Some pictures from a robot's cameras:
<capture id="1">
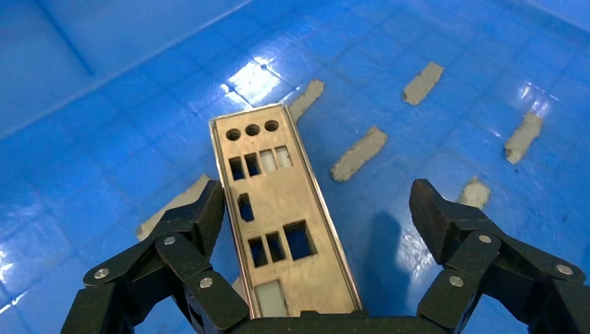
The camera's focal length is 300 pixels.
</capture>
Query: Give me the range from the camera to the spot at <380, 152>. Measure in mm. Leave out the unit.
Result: 176
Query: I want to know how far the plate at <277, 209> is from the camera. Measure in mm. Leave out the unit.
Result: 145
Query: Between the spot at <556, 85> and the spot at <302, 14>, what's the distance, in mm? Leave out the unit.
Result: 186
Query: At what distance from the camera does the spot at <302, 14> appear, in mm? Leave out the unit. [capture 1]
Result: 233
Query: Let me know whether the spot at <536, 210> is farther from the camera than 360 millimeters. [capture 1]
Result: No
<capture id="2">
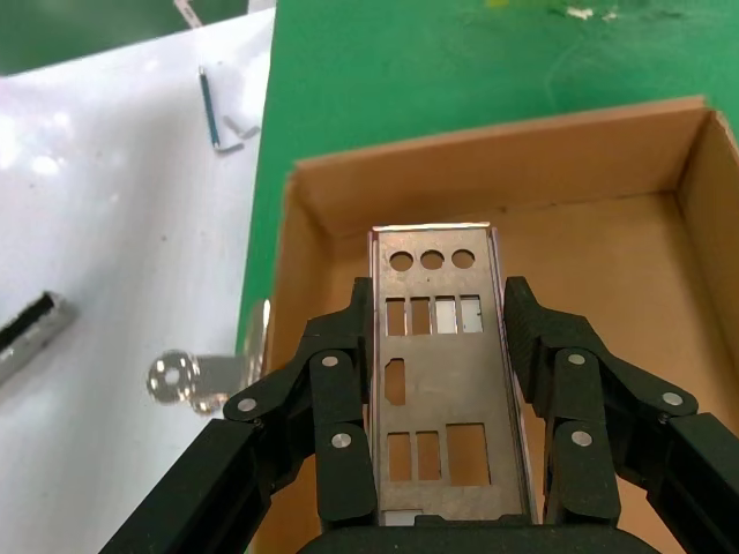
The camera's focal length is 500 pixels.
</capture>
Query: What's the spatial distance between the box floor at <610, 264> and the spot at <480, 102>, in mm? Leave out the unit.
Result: 125
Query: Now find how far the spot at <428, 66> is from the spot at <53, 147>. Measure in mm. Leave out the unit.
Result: 468
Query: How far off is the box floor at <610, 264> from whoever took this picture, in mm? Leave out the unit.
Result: 224
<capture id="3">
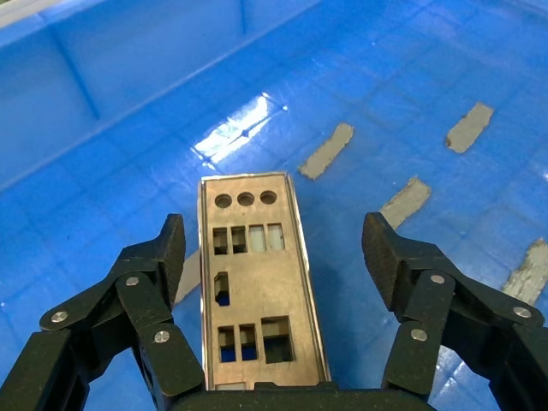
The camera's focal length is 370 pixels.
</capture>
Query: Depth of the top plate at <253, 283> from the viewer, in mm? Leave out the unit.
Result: 152
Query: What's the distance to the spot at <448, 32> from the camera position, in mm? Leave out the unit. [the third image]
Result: 267
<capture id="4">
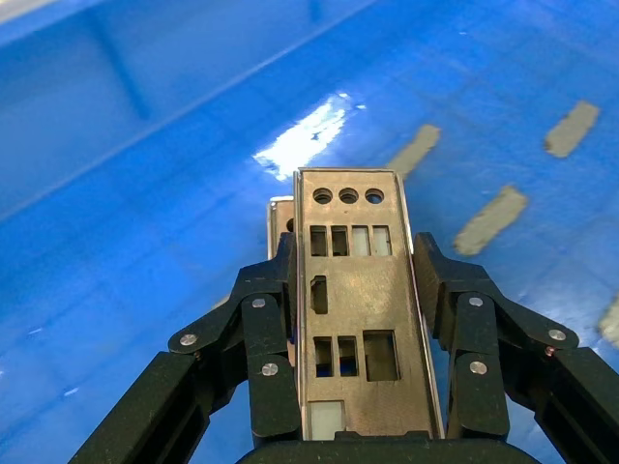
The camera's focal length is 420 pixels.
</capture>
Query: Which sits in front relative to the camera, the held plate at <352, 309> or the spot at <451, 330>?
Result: spot at <451, 330>
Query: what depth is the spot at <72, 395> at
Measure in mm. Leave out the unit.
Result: 156
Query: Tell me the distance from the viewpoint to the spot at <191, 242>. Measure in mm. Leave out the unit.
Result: 186
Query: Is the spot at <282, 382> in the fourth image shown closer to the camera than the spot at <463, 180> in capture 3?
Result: Yes
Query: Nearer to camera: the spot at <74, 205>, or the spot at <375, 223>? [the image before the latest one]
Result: spot at <375, 223>
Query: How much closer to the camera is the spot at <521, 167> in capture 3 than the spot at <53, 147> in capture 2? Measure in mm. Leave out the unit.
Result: 372
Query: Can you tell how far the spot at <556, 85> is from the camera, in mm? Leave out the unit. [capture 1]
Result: 205
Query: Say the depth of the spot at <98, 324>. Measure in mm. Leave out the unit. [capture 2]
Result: 446
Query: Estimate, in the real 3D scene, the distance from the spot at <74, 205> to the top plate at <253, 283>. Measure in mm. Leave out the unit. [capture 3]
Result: 106
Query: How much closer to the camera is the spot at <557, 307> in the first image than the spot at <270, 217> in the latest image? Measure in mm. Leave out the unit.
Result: 107
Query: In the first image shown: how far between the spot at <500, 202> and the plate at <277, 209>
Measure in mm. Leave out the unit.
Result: 120
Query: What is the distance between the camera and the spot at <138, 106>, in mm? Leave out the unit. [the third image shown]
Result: 223
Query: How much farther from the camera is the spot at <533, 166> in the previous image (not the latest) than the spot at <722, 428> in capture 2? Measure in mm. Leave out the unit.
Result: 118
